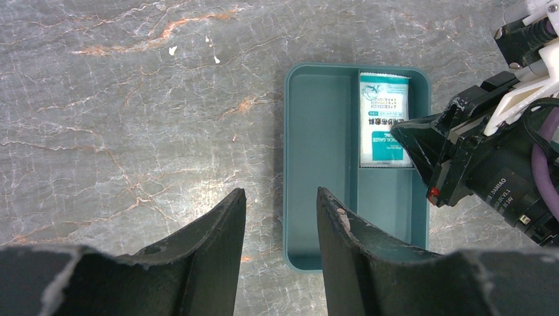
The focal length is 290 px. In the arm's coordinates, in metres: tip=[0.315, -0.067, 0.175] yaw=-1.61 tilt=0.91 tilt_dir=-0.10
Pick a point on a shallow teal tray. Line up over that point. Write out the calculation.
Shallow teal tray: at (383, 192)
Going straight down, the gripper lands at: (269, 180)
Gap right in the image ≈ 0.131 m
Gap up in the image ≈ -0.016 m
Image right, in the arm's axes = (cos(yaw), sin(yaw)) = (cos(-1.61), sin(-1.61)) = (-0.039, -0.999)
Image up, in the arm's axes = (-sin(yaw), cos(yaw)) = (0.999, -0.039)
Move = gap right × image right + gap up × image up = 0.131 × (-0.039, -0.999) + (-0.016) × (0.999, -0.039) = (-0.021, -0.130) m
Target = tip + move = (0.315, -0.067) + (-0.021, -0.130) = (0.294, -0.197) m
Distance to move = √((-0.021)² + (-0.130)²) = 0.132 m
Lined up before the move (within 0.02 m)? 0.132 ≥ 0.02, so no
